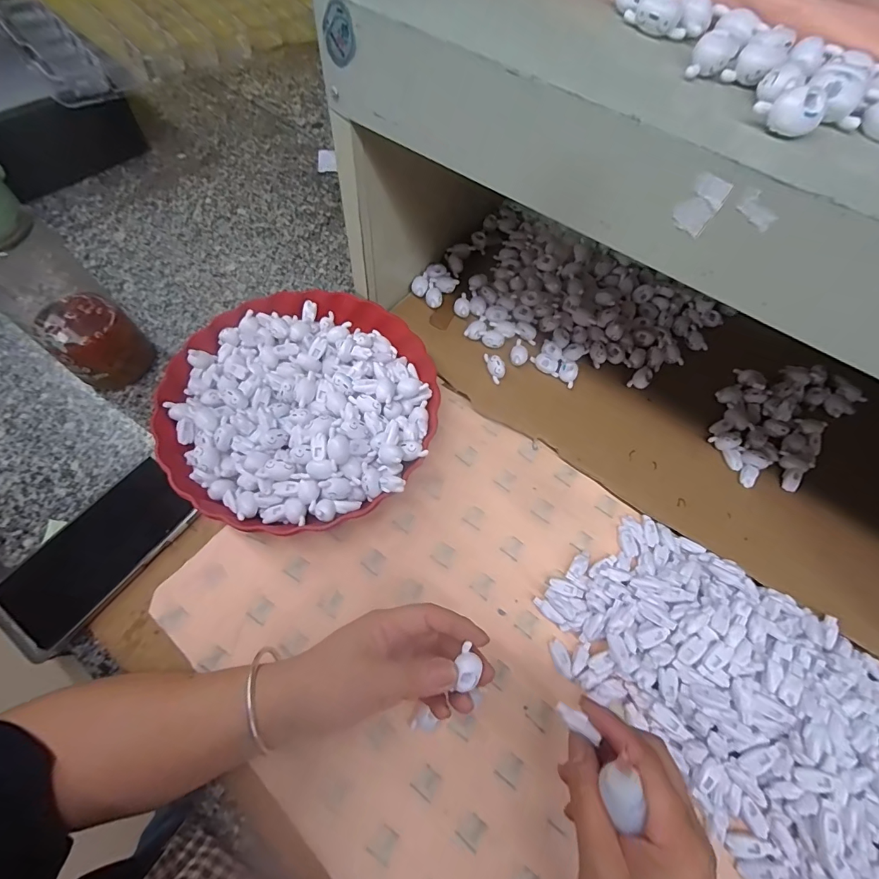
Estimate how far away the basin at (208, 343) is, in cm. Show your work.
Endpoints: (152, 413), (438, 413)
Real size ≈ 27.0 cm
Apparent size = 438 - 152 = 286 px
Focal length ≈ 420 px
Distance from the camera = focal length * real size / apparent size = 420 * 27.0 / 286 = 39.7 cm
